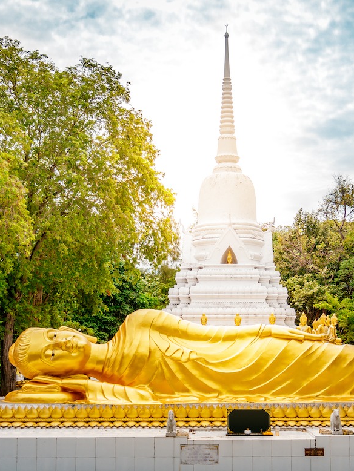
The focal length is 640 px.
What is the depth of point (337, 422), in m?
9.578
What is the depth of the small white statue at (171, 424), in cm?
952.3
